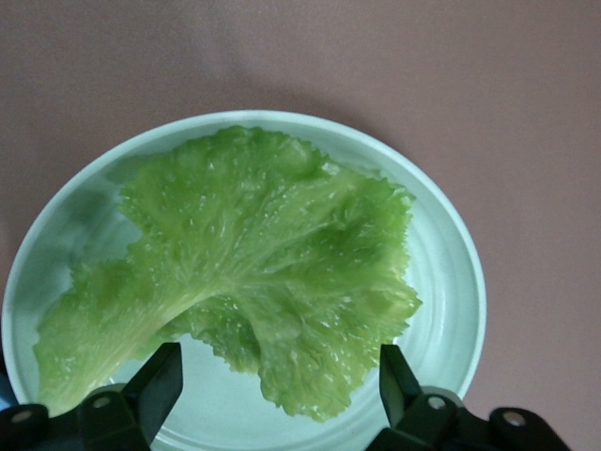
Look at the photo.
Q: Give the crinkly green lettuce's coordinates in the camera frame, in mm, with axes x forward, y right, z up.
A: (150, -15, -11)
